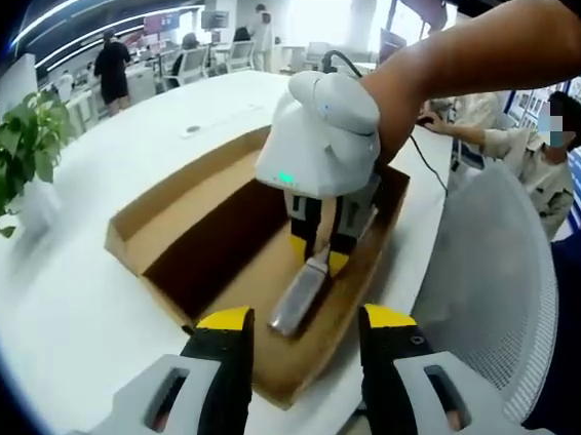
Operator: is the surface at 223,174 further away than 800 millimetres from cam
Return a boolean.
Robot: False
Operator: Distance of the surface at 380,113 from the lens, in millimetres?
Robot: 138 millimetres
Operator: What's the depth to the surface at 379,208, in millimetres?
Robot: 320 millimetres
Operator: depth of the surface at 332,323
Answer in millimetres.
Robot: 215 millimetres
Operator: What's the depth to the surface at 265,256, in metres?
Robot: 0.269 metres
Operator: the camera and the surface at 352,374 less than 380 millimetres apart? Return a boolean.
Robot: True
